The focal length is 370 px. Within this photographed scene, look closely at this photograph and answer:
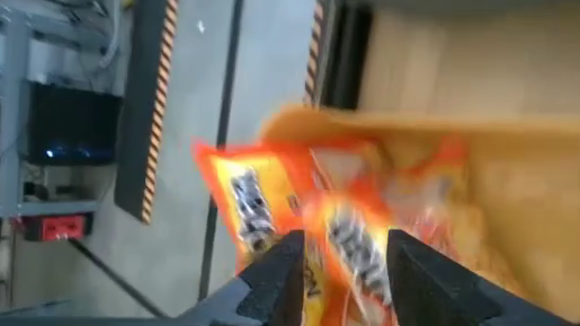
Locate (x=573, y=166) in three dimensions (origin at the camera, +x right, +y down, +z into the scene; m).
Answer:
(0.137, 0.002, 0.167)

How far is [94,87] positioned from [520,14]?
277.5 cm

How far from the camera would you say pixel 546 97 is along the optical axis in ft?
0.578

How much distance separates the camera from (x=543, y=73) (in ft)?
0.584

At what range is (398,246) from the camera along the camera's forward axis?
0.093 meters

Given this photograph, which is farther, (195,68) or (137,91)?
(137,91)

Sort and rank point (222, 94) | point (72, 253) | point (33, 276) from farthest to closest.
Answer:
1. point (33, 276)
2. point (72, 253)
3. point (222, 94)

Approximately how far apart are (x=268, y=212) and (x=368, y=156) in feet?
0.236

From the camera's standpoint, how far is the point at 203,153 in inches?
7.25

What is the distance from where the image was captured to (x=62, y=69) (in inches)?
100.18

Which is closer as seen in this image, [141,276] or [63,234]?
[141,276]

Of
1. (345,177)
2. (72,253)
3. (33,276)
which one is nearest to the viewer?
(345,177)

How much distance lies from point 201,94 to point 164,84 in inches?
13.68

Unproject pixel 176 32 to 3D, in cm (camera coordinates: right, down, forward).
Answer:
(-58.6, -67.4, 194.9)

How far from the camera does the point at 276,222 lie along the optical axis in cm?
16.8

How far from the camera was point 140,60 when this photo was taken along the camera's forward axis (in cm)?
220.0

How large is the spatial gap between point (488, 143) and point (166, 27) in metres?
2.109

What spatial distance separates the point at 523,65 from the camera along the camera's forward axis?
0.605 feet

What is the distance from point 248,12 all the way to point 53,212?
186.4cm

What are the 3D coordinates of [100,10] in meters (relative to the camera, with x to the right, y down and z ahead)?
(-1.245, -1.001, 2.511)

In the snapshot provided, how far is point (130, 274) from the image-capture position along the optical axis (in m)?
2.204

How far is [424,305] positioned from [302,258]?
0.029 metres

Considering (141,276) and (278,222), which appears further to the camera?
(141,276)
